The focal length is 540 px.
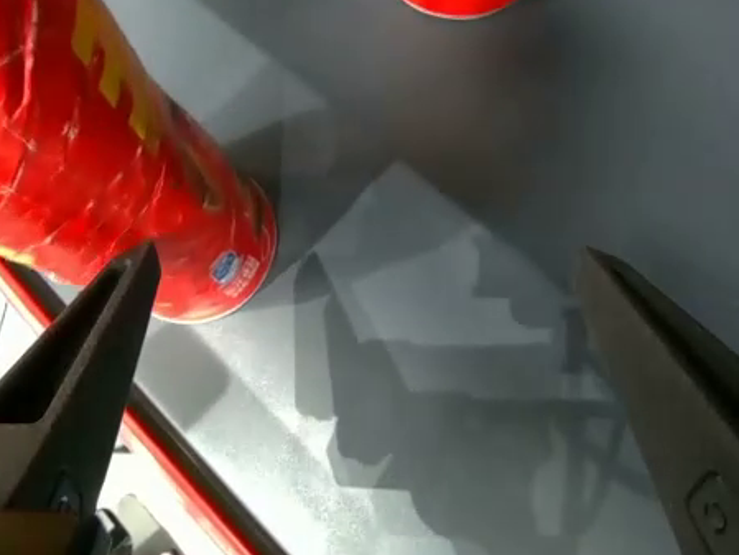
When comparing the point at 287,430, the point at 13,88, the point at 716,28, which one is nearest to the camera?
the point at 13,88

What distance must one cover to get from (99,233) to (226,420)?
0.111 m

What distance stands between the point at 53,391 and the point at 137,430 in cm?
13.6

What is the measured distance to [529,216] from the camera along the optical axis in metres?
0.227

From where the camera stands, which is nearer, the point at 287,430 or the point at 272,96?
the point at 287,430

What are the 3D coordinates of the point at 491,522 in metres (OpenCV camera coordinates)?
(0.043, 0.088, 0.197)

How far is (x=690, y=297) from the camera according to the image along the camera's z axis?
0.220 metres

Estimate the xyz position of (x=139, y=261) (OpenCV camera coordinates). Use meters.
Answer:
(-0.049, -0.003, 0.112)

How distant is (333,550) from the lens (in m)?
0.197

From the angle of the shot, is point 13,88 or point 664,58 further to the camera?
point 664,58

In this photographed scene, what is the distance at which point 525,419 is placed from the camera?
206mm

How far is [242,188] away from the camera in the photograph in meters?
0.193

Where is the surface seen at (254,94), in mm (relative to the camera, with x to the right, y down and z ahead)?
(-54, -85, 247)

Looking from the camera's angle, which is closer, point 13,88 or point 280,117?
point 13,88

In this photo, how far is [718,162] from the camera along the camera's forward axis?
23.0 centimetres

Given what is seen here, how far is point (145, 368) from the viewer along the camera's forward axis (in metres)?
0.217

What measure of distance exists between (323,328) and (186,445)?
0.071 m

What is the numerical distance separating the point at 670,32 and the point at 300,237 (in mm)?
186

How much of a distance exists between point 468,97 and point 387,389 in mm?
132

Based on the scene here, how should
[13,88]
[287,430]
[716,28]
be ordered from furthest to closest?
[716,28], [287,430], [13,88]

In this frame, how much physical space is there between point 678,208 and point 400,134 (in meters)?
0.117

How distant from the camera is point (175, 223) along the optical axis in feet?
0.474

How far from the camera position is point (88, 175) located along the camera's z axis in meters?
0.109
